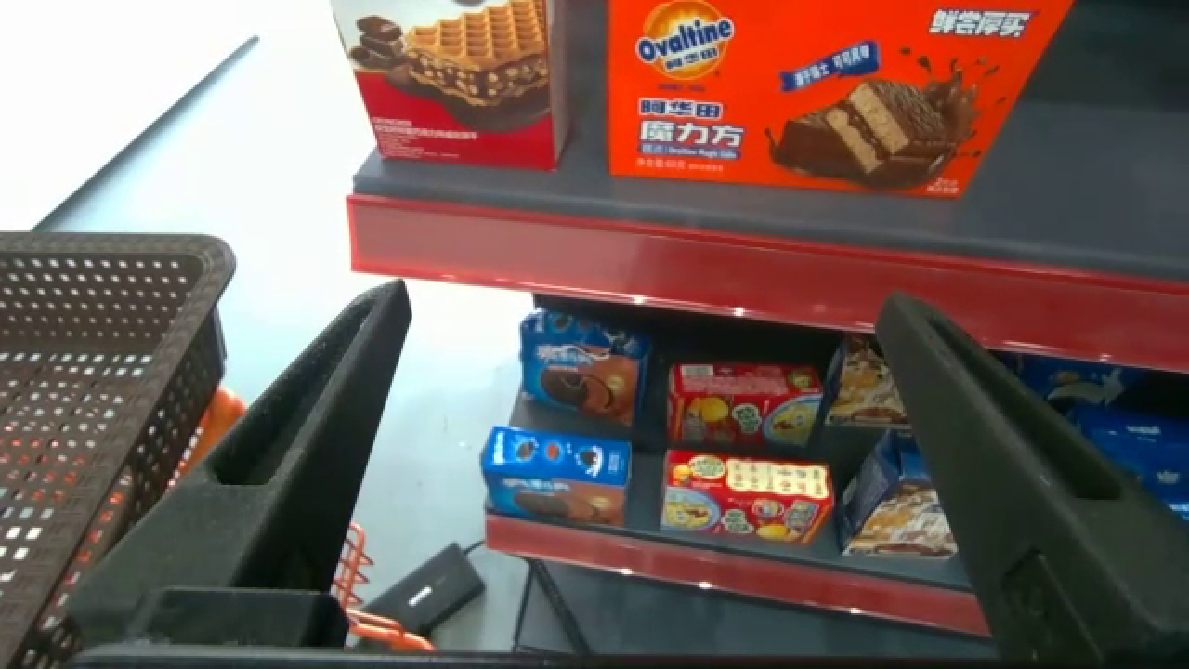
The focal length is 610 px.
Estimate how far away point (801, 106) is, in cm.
27.0
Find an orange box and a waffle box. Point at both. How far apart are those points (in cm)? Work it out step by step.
Orange box: at (820, 93), depth ≈ 26.3 cm
Waffle box: at (456, 62), depth ≈ 27.9 cm
Difference across the image ≈ 16.3 cm
Depth difference = 27.9 - 26.3 = 1.6 cm
Straight-line distance = √(difference across the image² + depth difference²) = √(16.3² + 1.6²) = 16.4 cm
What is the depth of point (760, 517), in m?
0.58
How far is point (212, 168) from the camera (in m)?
2.06
